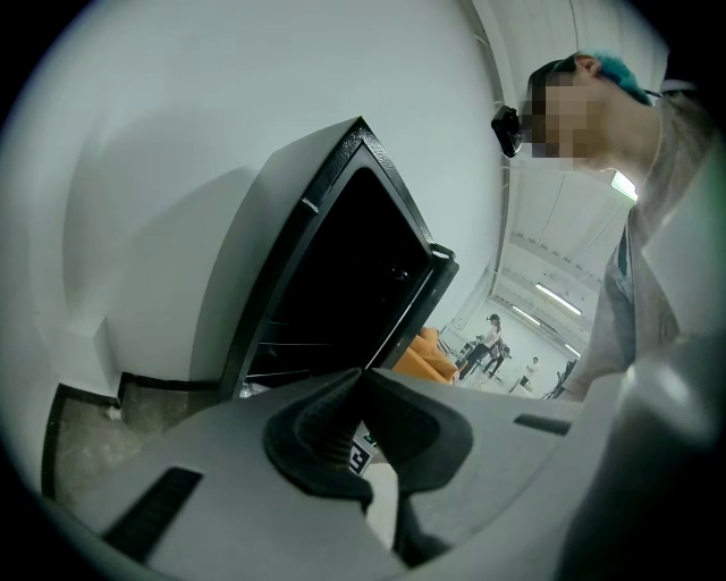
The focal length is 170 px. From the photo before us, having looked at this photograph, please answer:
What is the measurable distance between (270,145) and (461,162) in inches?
44.88

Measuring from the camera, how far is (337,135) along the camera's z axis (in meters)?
0.142

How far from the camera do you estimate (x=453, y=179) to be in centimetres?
92.4

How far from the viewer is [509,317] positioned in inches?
188.40

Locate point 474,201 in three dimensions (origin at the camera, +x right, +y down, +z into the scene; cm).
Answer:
(99.1, -78.6, 127.0)

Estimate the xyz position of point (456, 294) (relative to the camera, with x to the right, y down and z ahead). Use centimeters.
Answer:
(130.9, 7.2, 223.2)

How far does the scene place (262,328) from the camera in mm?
177

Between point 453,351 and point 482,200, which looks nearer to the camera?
point 482,200

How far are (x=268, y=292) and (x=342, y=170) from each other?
0.478ft

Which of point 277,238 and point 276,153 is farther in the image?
point 276,153

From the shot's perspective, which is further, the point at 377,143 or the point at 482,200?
the point at 482,200

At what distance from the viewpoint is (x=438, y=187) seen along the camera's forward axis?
0.874 meters

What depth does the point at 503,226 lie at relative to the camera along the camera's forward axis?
2346mm

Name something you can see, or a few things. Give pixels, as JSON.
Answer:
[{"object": "fridge", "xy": [339, 272]}]

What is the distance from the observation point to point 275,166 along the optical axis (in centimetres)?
26.3

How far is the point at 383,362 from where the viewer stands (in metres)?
0.448

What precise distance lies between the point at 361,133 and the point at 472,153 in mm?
1378

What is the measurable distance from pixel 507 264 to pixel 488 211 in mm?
2710
